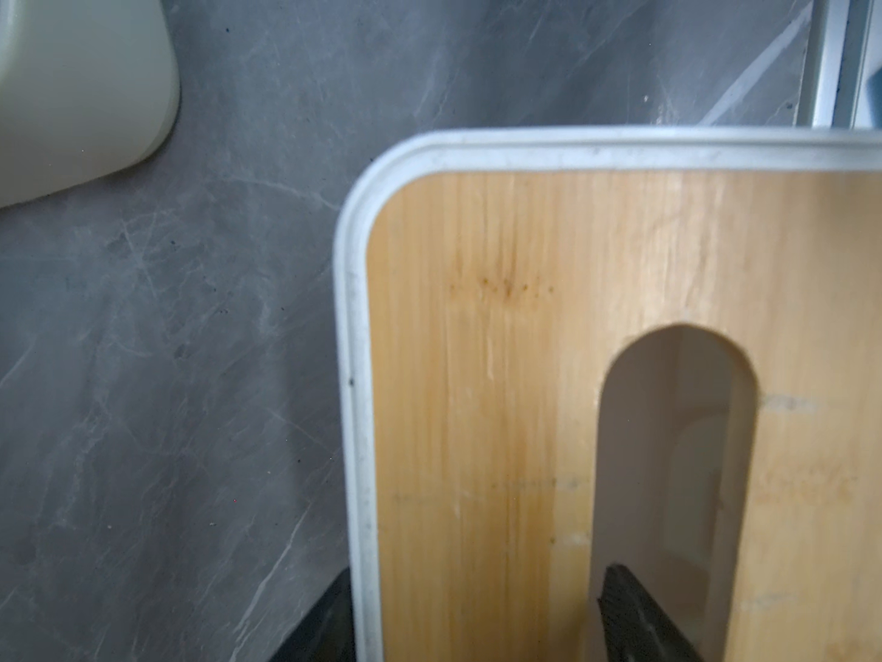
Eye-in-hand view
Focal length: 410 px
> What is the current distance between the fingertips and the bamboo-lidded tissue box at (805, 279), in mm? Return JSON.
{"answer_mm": 89}
